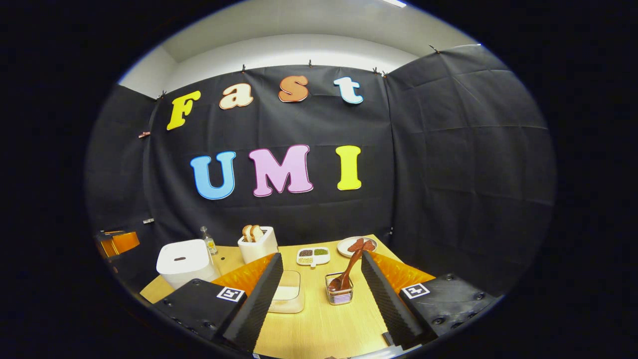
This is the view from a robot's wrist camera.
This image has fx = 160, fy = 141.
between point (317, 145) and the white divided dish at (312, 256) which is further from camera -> Point (317, 145).
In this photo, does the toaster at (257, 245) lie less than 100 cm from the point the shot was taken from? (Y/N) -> Y.
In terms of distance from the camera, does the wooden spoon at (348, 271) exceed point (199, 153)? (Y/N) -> N.
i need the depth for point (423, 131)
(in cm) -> Approx. 80.9 cm.
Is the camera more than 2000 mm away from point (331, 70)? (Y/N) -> N.
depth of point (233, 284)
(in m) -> Approx. 0.073 m.
